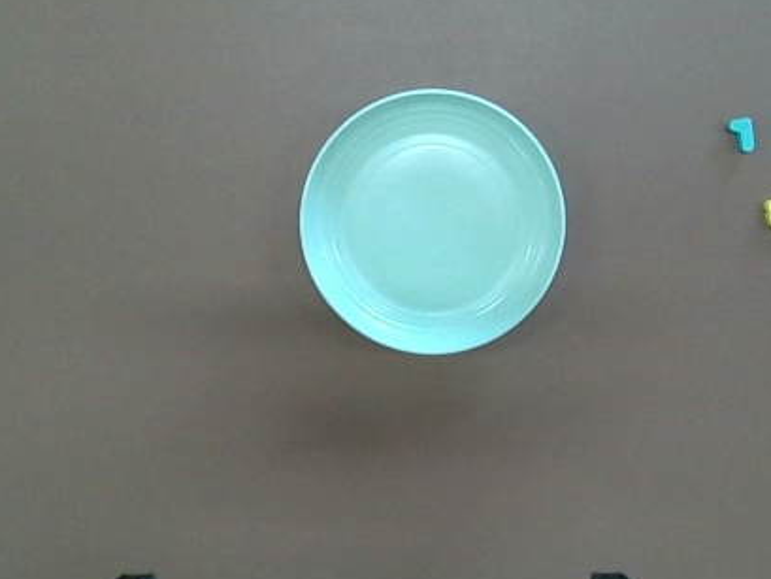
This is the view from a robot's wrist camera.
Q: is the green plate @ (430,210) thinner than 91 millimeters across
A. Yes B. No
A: B. No
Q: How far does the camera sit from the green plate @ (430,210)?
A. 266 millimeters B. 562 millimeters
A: B. 562 millimeters
